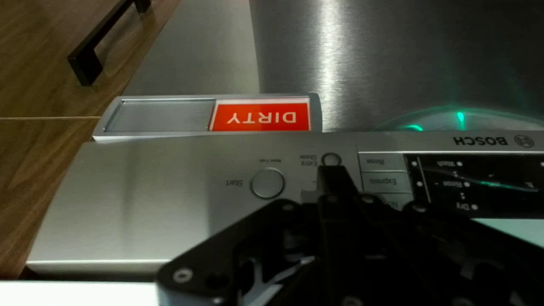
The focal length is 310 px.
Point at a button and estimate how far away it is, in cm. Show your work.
Location: (267, 183)
Edge pixels: (256, 195), (279, 172)
Size in pixels = √((279 − 256)² + (195 − 172)²) = 33 px
Actual size ≈ 2.1 cm
Depth = focal length × actual size / size in pixels = 310 × 2.1 / 33 = 19.7 cm
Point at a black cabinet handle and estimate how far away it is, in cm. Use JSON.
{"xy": [83, 60], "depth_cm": 32.8}
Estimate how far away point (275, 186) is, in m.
0.197
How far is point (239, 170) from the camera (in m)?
0.207
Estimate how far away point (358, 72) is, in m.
0.301
